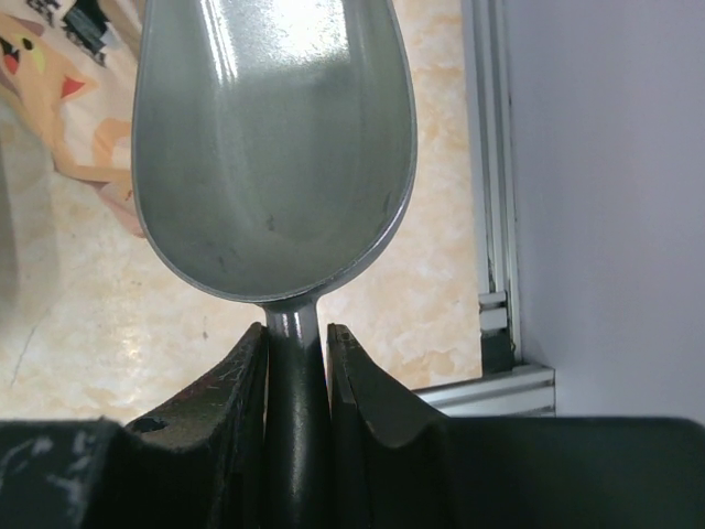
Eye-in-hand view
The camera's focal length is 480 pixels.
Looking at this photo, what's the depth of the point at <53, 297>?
39.3cm
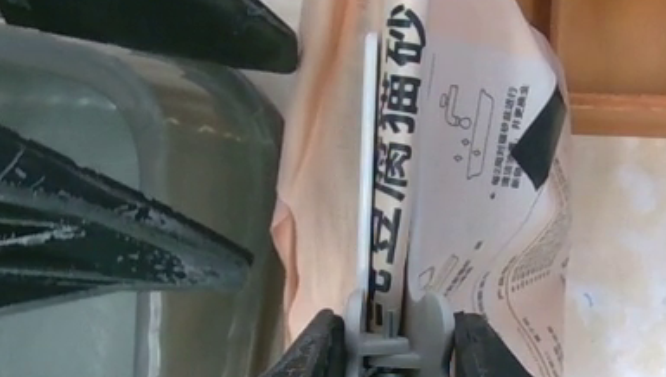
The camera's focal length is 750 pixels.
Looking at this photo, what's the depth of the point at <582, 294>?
33.8cm
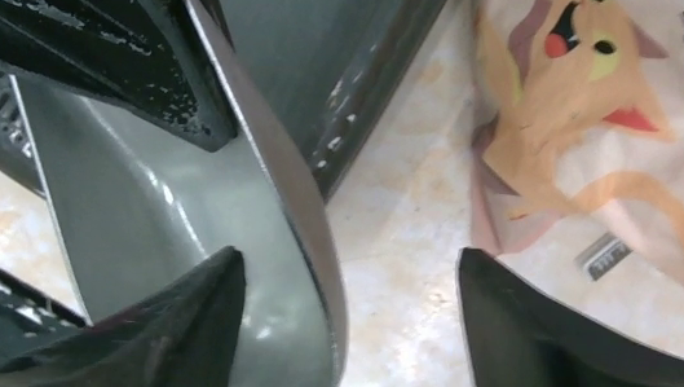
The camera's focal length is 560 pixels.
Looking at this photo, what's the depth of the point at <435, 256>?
40.3cm
